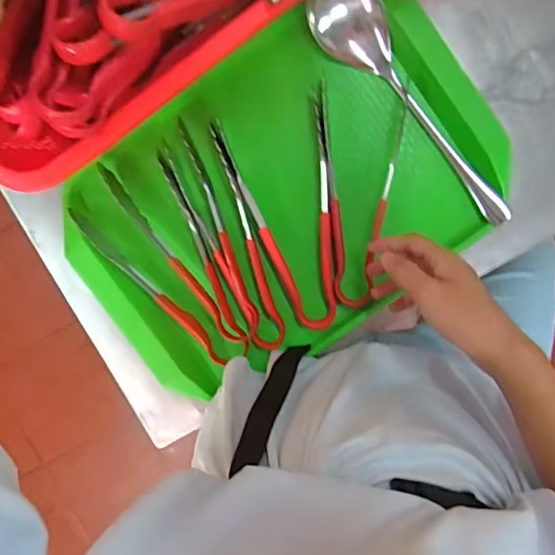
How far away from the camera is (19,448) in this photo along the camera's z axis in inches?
56.40

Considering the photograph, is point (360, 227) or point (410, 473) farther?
point (360, 227)

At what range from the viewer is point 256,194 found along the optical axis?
1.736ft

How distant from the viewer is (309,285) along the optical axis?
529 mm

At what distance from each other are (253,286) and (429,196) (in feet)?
0.675

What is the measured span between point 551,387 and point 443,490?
0.102m

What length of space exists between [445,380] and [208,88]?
370 millimetres

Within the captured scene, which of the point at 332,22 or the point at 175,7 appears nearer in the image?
the point at 175,7

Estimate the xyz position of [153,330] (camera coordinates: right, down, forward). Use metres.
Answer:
(-0.127, 0.055, 0.530)

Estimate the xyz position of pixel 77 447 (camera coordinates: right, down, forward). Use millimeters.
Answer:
(-595, 508, 1539)

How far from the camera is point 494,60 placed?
501 mm

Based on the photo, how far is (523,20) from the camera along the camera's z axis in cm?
49.0

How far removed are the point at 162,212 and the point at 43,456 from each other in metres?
1.222

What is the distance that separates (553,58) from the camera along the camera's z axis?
496 millimetres

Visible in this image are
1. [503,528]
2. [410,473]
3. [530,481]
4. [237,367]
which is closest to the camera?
[503,528]

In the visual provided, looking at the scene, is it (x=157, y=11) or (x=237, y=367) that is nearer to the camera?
(x=157, y=11)

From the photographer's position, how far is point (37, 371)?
1.482m

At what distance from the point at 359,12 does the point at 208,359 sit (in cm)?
36.9

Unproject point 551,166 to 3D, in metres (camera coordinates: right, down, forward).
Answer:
(0.283, -0.114, 0.506)

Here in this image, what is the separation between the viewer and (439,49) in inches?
18.83

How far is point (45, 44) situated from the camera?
386 millimetres

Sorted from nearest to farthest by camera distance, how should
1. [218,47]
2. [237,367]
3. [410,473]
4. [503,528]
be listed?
[503,528] → [410,473] → [218,47] → [237,367]

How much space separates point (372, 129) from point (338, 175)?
0.060 meters
